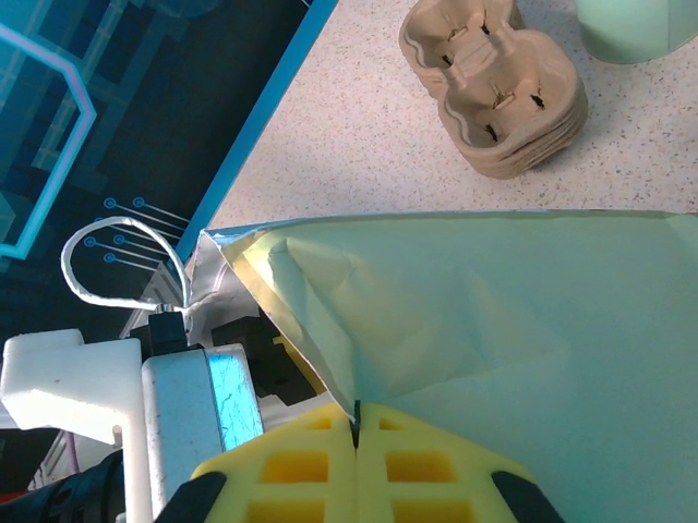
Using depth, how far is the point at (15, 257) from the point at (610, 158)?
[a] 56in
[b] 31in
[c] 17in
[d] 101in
b
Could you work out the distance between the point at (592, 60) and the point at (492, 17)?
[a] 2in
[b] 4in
b
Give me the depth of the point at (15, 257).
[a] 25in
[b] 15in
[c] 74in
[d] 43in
a
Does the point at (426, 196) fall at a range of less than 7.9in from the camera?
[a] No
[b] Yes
a
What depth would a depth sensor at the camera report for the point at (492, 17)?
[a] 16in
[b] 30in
a
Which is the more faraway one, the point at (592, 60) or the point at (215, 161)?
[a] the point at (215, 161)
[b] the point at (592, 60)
a
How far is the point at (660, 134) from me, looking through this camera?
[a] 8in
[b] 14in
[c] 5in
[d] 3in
b
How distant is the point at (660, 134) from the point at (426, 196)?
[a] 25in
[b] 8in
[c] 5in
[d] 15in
b
